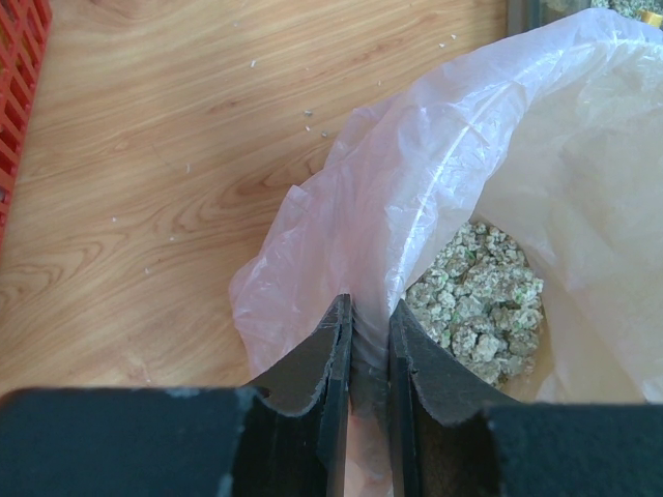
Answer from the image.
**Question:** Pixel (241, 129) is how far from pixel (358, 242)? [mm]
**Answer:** 261

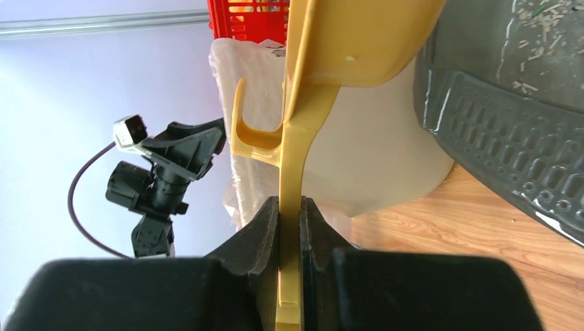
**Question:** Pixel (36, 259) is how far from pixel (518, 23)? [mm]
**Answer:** 1179

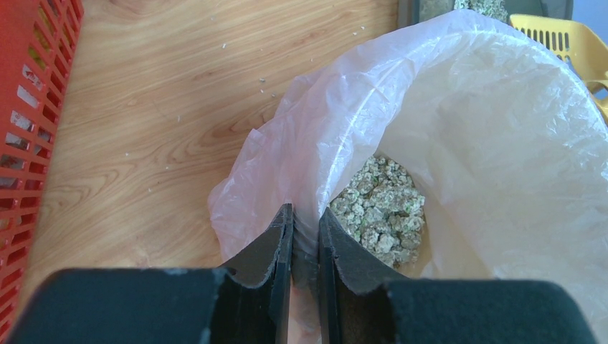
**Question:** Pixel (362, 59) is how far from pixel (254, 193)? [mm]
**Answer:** 107

